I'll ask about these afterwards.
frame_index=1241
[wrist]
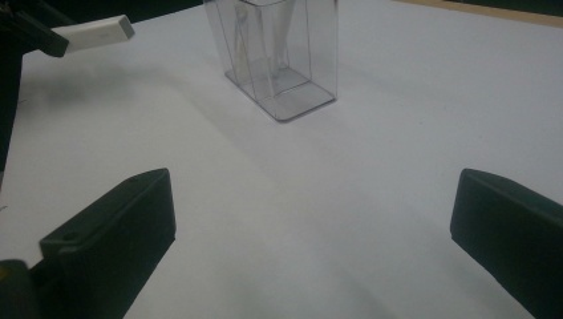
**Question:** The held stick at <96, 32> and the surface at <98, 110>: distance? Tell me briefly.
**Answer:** Approximately 7.7 centimeters.

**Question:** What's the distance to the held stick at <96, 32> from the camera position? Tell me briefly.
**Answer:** It's roughly 28.3 centimeters from the lens.

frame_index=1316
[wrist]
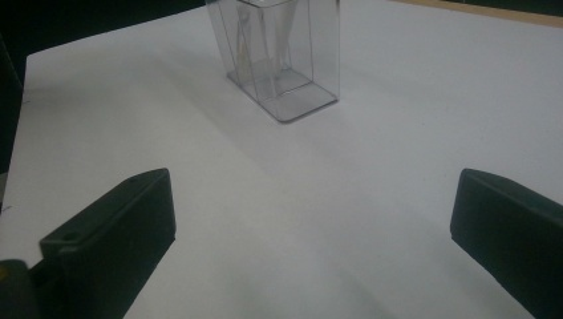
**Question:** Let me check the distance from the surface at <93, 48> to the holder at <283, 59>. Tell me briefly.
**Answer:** It's about 39.9 centimeters.

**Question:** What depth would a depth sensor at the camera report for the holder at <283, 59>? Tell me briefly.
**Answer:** Depth: 19.7 centimeters.

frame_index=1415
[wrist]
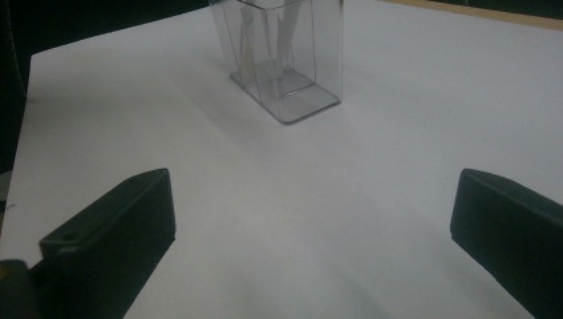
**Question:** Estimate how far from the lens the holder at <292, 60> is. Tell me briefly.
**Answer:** The holder at <292, 60> sits about 20.1 centimeters away.

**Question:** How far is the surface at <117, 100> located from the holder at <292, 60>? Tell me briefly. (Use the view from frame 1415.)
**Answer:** Straight line: 20.9 centimeters.

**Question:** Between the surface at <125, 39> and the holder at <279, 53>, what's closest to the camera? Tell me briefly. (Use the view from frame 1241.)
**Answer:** the holder at <279, 53>

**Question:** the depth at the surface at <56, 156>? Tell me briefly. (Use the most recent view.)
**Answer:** Estimated at 23.9 centimeters.

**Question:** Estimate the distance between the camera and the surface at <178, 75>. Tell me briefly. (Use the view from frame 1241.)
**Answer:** Looks like 32.6 centimeters.

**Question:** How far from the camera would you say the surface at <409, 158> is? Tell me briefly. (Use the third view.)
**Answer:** Close to 18.6 centimeters.

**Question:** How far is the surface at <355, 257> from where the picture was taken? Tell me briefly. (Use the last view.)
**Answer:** Around 14.0 centimeters.

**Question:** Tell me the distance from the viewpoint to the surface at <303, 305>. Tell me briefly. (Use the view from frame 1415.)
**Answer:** The camera is 12.6 centimeters from the surface at <303, 305>.

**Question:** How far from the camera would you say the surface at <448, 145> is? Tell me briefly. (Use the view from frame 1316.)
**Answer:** 18.9 centimeters.

